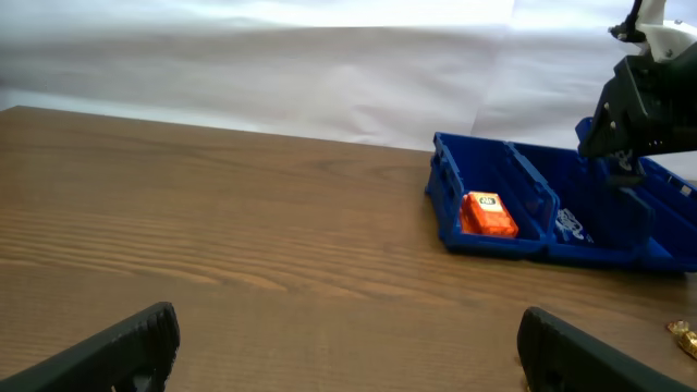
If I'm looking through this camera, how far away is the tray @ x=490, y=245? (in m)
approximately 0.370 meters
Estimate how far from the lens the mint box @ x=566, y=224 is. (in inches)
approximately 16.8 inches
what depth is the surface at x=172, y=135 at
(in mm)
approximately 565 millimeters
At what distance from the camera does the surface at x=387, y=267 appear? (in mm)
approximately 361 millimeters
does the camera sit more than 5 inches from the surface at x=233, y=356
yes
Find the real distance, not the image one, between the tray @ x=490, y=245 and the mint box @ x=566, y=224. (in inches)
approximately 5.1 inches
